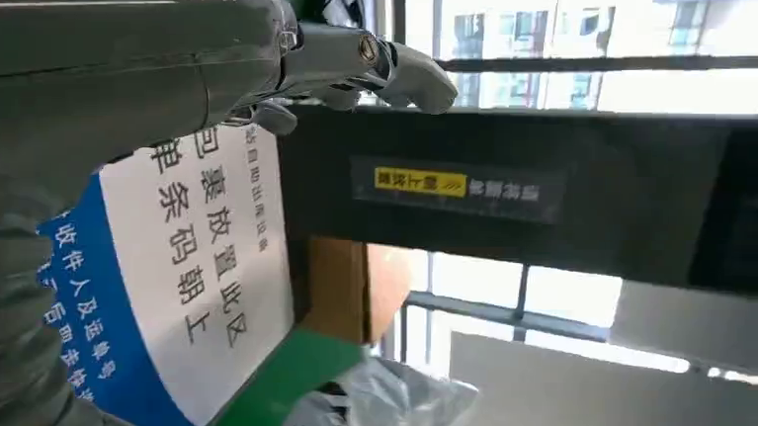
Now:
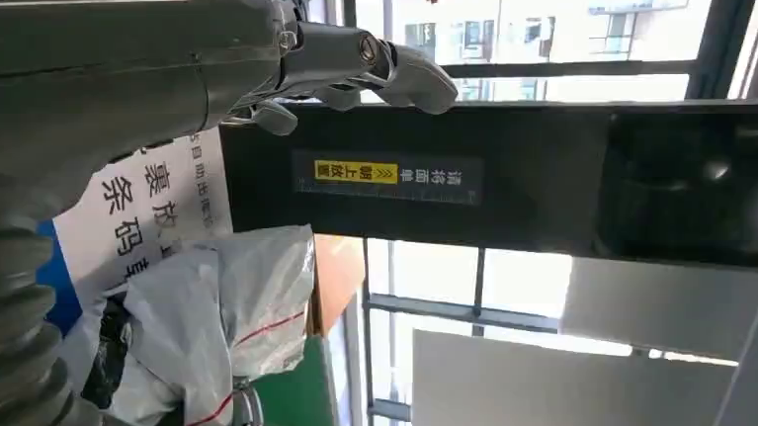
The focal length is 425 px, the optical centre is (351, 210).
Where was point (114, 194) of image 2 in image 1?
[170, 200]
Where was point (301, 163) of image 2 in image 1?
[360, 170]
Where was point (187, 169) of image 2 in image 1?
[242, 173]
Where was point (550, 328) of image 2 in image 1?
[598, 337]
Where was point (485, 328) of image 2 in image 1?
[527, 333]
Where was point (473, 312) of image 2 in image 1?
[515, 316]
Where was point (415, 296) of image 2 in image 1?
[454, 296]
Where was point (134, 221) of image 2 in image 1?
[189, 229]
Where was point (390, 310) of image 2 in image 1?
[428, 308]
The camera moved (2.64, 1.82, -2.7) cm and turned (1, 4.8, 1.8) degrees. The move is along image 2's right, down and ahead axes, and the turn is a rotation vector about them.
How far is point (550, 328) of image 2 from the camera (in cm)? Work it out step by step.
Match in image 1: (598, 337)
Lens distortion: small
Corrected for the turn = (598, 337) rotated by (-1, -4.8, -1.8) degrees = (557, 332)
Shift in x = 557 - 550 = 7 px, too small to triangulate
Depth: about 238.1 cm
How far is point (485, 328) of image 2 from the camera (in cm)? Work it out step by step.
Match in image 1: (527, 333)
Lens distortion: small
Corrected for the turn = (527, 333) rotated by (-1, -4.8, -1.8) degrees = (491, 332)
Shift in x = 491 - 485 = 6 px, too small to triangulate
Depth: about 246.7 cm
